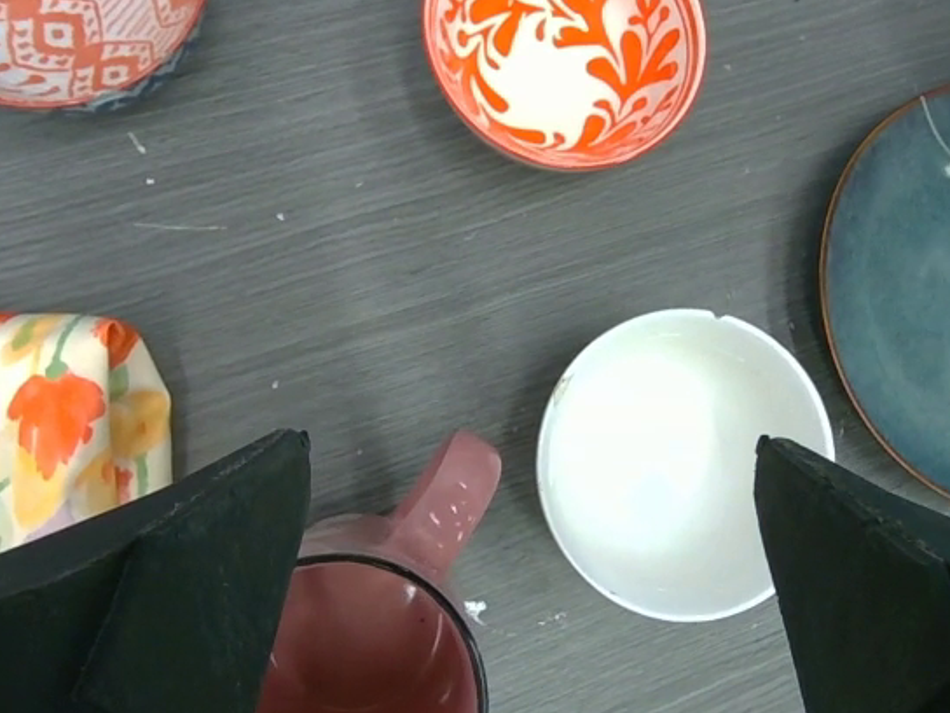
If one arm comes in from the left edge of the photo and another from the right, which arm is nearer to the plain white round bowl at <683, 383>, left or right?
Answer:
right
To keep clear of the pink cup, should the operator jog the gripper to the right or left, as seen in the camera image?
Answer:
right
